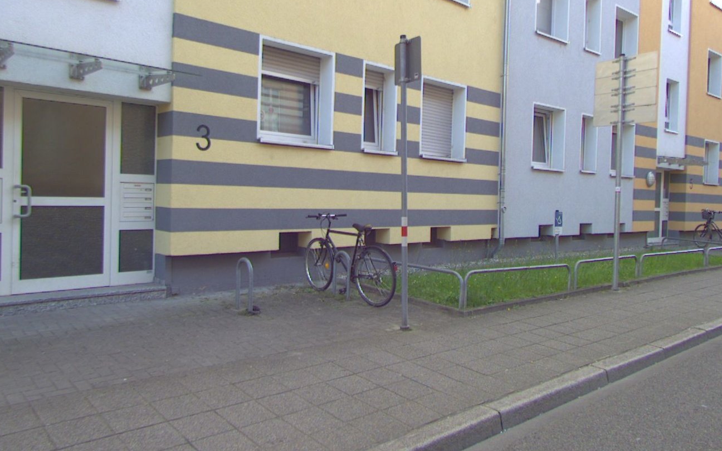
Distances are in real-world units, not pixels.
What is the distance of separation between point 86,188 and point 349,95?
386cm

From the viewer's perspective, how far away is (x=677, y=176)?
56.0ft

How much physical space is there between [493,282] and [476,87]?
4.15 m

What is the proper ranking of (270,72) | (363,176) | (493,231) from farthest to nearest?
(493,231), (363,176), (270,72)

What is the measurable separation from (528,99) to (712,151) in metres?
10.9

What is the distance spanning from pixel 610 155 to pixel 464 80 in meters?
5.65

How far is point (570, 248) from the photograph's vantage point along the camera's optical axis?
13.1 meters

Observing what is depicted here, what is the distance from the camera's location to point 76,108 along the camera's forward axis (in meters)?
7.34

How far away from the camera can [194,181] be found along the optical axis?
21.6 feet

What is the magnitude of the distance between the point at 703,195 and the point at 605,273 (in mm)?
10358

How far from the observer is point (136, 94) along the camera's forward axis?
6.18 m

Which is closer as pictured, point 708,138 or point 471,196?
point 471,196

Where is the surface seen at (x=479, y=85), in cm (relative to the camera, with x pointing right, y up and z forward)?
(224, 254, 1039)

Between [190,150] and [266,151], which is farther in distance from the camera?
[266,151]

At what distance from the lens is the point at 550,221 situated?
40.0ft

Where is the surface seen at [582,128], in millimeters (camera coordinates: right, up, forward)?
(5100, 2160, 12844)

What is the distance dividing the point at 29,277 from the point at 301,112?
4.27m

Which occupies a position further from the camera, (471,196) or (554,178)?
(554,178)

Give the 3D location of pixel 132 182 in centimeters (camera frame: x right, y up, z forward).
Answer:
(-276, 50, 656)

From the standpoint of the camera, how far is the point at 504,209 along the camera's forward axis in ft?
35.8

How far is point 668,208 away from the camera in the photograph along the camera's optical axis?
17017 millimetres

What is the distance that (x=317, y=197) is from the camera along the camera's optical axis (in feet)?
26.1

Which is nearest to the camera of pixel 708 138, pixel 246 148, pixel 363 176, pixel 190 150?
pixel 190 150
